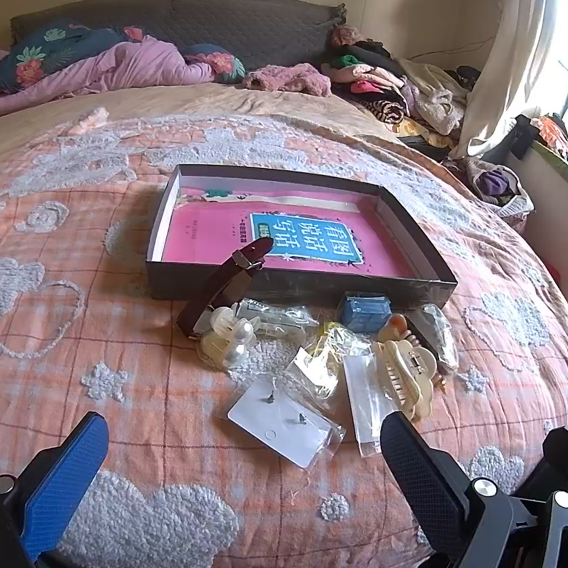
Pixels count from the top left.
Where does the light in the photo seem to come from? Daylight comes in from the window on the right side.
how long the earring card at pixel (283,424) in real life
(Unit: inches) 2.6 in
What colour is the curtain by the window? white
need distance the earring card at pixel (283,424) to the brown strap at pixel (221,284)
(Unit: inches) 4.2 in
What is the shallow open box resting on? a patterned bedspread
